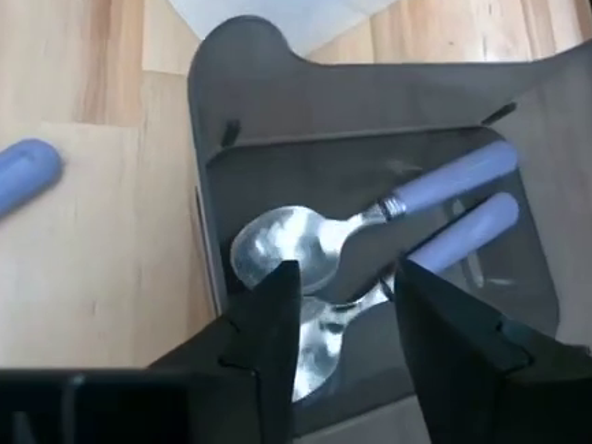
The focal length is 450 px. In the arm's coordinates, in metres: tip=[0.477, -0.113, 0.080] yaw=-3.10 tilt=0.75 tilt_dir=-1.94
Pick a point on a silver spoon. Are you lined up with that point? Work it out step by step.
Silver spoon: at (289, 234)
Where the gripper would land if lowered vertically: (268, 303)
Error right in the image ~ 0.002 m
Error up in the image ~ 0.024 m
Image right, in the arm's axes = (cos(yaw), sin(yaw)) = (cos(-3.10), sin(-3.10)) = (-0.999, -0.042)
Image up, in the arm's axes = (-sin(yaw), cos(yaw)) = (0.042, -0.999)
Move = error right * image right + error up * image up = 0.002 * (-0.999, -0.042) + 0.024 * (0.042, -0.999) = (-0.001, -0.024) m
New position = tip + move = (0.477, -0.113) + (-0.001, -0.024) = (0.476, -0.137) m
Length of the move = sqrt((-0.001)**2 + (-0.024)**2) = 0.024 m
Lined up (within 0.02 m)? 0.024 >= 0.02, so no
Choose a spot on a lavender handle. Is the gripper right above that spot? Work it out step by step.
Lavender handle: at (486, 164)
Where the gripper would land if lowered vertically: (268, 303)
Error right in the image ~ 0.110 m
Error up in the image ~ 0.072 m
Image right, in the arm's axes = (cos(yaw), sin(yaw)) = (cos(-3.10), sin(-3.10)) = (-0.999, -0.042)
Image up, in the arm's axes = (-sin(yaw), cos(yaw)) = (0.042, -0.999)
Move = error right * image right + error up * image up = 0.110 * (-0.999, -0.042) + 0.072 * (0.042, -0.999) = (-0.107, -0.077) m
New position = tip + move = (0.477, -0.113) + (-0.107, -0.077) = (0.370, -0.190) m
Length of the move = sqrt((-0.107)**2 + (-0.077)**2) = 0.132 m
Lined up (within 0.02 m)? 0.132 >= 0.02, so no
